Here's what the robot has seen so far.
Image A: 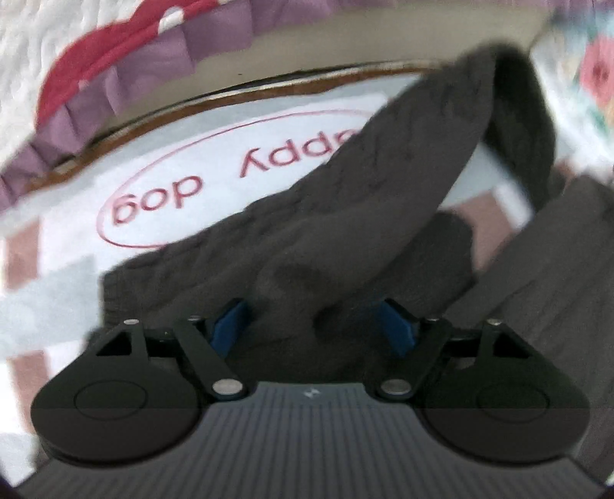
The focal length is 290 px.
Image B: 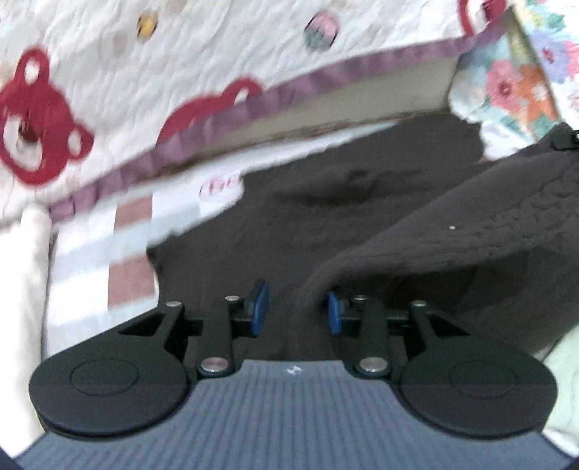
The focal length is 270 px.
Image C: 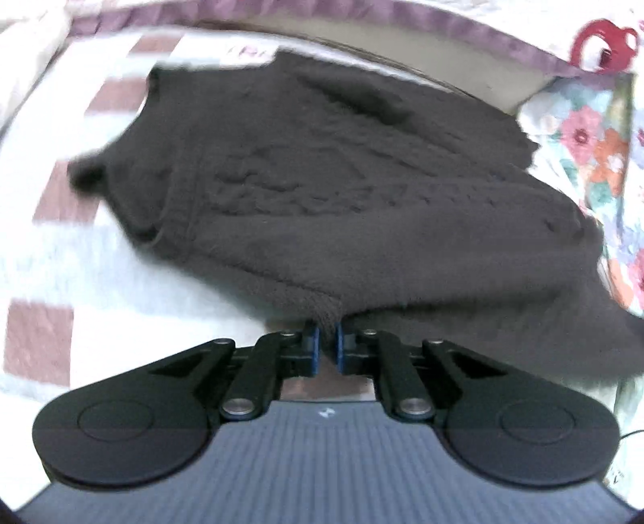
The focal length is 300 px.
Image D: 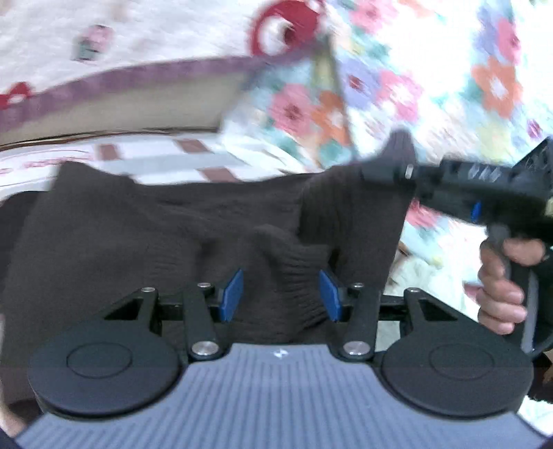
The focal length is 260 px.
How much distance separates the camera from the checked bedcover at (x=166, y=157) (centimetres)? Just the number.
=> 45
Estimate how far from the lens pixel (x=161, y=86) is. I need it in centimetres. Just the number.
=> 43
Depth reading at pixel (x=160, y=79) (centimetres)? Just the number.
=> 41
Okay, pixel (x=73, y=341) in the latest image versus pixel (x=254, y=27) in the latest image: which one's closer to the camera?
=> pixel (x=73, y=341) in the latest image
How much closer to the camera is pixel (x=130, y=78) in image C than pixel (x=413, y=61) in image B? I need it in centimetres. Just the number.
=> 18
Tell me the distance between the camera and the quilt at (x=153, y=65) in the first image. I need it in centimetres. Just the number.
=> 16
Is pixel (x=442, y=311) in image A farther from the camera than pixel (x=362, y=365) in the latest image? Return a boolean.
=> True
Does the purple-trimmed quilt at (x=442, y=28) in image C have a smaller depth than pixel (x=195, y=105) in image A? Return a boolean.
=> False
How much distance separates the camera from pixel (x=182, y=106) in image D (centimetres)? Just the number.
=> 51
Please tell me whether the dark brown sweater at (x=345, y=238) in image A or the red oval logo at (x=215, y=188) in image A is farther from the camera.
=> red oval logo
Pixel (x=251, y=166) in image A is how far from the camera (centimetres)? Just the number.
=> 19
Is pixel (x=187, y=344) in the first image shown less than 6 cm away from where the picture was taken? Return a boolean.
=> False
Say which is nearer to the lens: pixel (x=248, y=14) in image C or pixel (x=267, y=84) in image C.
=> pixel (x=267, y=84) in image C
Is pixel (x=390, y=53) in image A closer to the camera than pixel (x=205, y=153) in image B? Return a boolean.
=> True
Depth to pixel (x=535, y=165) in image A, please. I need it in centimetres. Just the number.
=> 20
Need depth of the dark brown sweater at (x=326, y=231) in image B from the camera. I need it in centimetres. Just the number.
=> 28
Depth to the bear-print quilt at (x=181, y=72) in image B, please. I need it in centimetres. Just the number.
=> 35
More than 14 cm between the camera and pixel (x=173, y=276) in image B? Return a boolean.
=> True
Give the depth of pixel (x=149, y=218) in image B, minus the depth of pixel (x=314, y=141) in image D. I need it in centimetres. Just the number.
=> -33
